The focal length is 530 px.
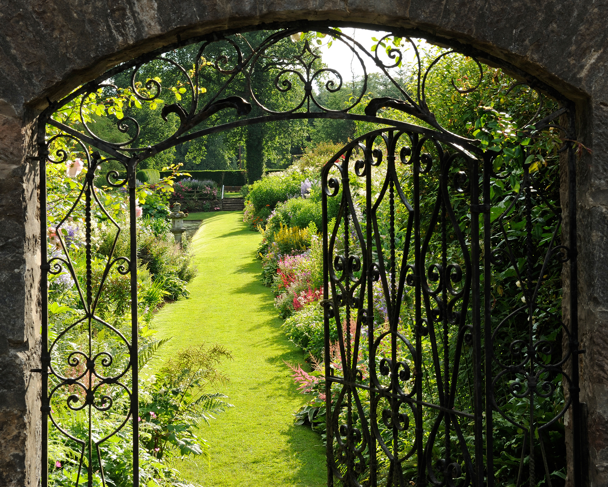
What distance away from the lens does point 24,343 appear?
2117mm

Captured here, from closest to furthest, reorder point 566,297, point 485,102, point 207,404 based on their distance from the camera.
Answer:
point 566,297, point 485,102, point 207,404

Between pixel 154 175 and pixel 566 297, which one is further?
pixel 154 175

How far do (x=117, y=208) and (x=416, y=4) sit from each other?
2.26m

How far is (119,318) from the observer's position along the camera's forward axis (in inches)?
223

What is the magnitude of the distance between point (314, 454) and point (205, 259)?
404 inches

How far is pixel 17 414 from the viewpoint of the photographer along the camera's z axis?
2.08 meters

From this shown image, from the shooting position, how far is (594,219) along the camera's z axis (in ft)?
7.24

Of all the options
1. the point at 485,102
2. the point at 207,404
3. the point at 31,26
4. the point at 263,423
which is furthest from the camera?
the point at 263,423

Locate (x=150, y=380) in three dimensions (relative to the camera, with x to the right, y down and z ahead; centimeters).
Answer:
(-129, 114, 441)

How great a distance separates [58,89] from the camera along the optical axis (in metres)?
2.17

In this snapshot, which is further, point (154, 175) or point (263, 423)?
point (154, 175)

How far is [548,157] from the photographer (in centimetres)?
272

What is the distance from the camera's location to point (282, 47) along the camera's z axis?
2866 cm

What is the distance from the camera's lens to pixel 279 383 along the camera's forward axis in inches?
244

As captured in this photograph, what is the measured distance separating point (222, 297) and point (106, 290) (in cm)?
344

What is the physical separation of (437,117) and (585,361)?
2.26m

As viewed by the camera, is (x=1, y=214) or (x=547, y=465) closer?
(x=1, y=214)

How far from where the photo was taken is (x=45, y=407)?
224cm

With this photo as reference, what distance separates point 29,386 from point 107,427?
1513 millimetres

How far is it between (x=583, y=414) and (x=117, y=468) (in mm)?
2717

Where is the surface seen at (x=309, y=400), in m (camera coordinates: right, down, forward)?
(0.06, 1.70, 5.73)

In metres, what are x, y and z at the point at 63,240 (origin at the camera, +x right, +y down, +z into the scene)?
(-1.02, -0.01, 2.22)
